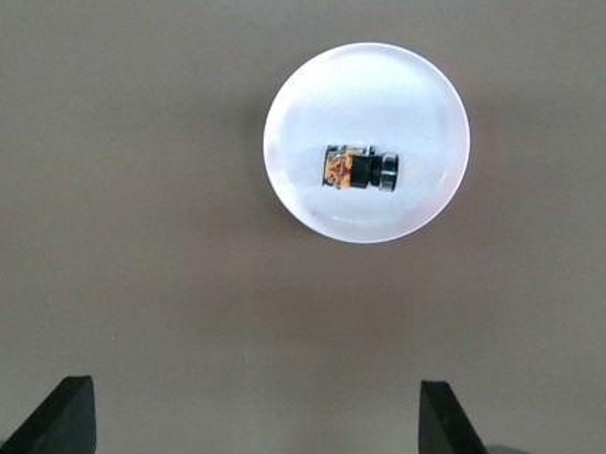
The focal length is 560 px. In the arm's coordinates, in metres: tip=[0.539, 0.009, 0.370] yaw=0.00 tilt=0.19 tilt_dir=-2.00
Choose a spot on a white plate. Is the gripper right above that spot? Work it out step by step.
White plate: at (363, 93)
Going straight down, the gripper lands at: (314, 143)
Gap right in the image ≈ 0.044 m
Gap up in the image ≈ 0.047 m
Image right, in the arm's axes = (cos(yaw), sin(yaw)) = (cos(0.00), sin(0.00)) = (1.000, 0.000)
Image up, in the arm's axes = (-sin(yaw), cos(yaw)) = (0.000, 1.000)
Move = gap right × image right + gap up × image up = 0.044 × (1.000, 0.000) + 0.047 × (0.000, 1.000) = (0.044, 0.047) m
Target = tip + move = (0.539, 0.009) + (0.044, 0.047) = (0.583, 0.056) m
Length of the move = √(0.044² + 0.047²) = 0.064 m
Lined up (within 0.02 m)? 0.064 ≥ 0.02, so no
